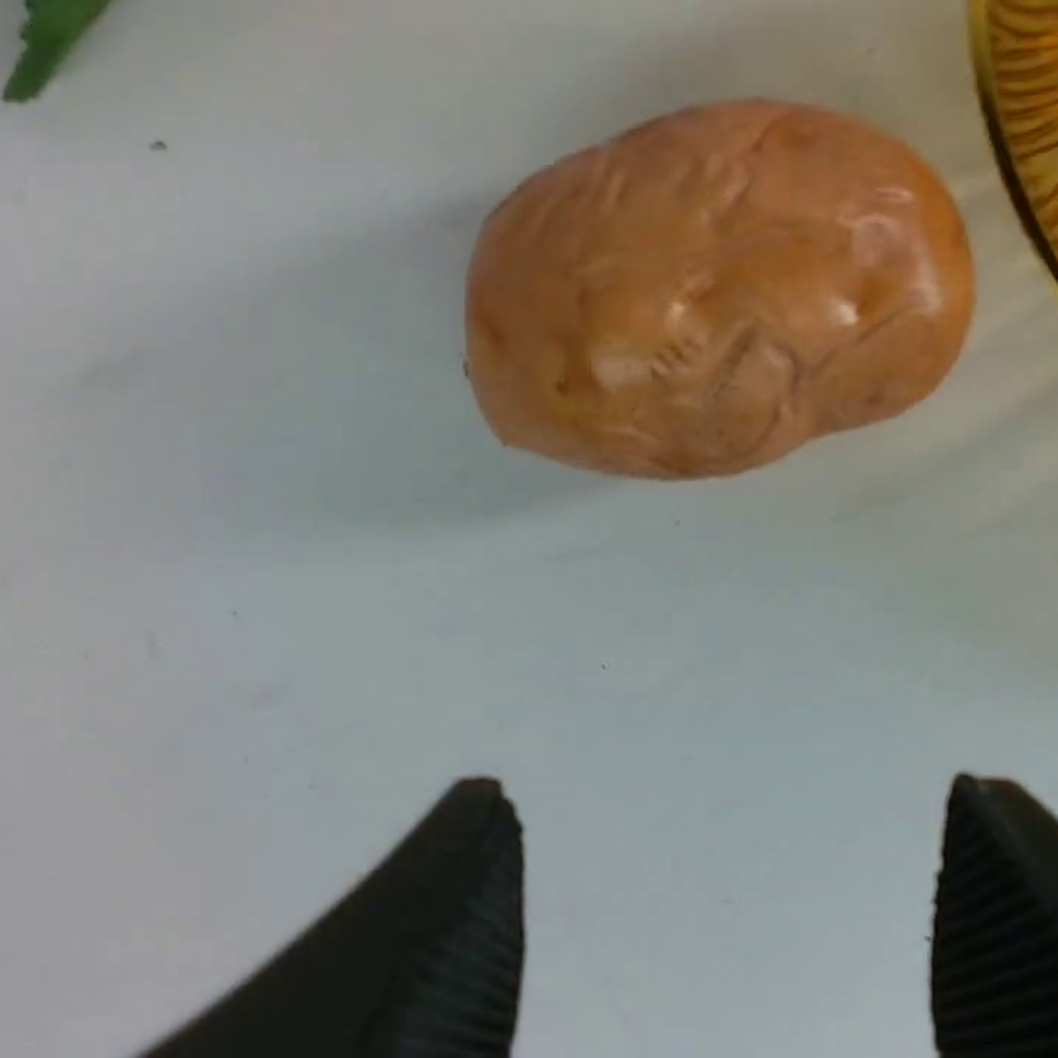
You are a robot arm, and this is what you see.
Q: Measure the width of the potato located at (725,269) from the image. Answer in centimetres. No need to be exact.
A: 6 cm.
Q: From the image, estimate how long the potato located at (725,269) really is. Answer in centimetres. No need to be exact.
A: 9 cm.
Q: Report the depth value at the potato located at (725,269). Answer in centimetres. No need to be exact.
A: 23 cm.
